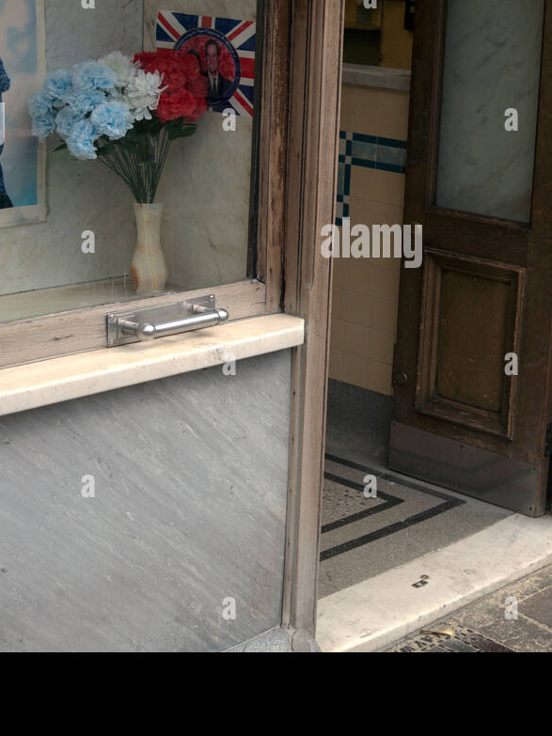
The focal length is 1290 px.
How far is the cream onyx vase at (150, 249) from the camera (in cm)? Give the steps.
Edges: (149, 203), (148, 296)
True size ≈ 24.5 cm
Size in pixels = √((149 − 148)² + (296 − 203)²) = 93 px
Depth = focal length × true size ÷ size in pixels = 1290 × 24.5 ÷ 93 = 339.8 cm
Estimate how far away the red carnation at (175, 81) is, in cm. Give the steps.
Edges: (133, 62), (200, 63)
True size ≈ 17.6 cm
Size in pixels = √((200 − 133)² + (63 − 62)²) = 67 px
Depth = focal length × true size ÷ size in pixels = 1290 × 17.6 ÷ 67 = 338.9 cm
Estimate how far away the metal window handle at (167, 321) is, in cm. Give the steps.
Edges: (106, 333), (226, 310)
True size ≈ 31.3 cm
Size in pixels = √((226 − 106)² + (333 − 310)²) = 122 px
Depth = focal length × true size ÷ size in pixels = 1290 × 31.3 ÷ 122 = 331.0 cm
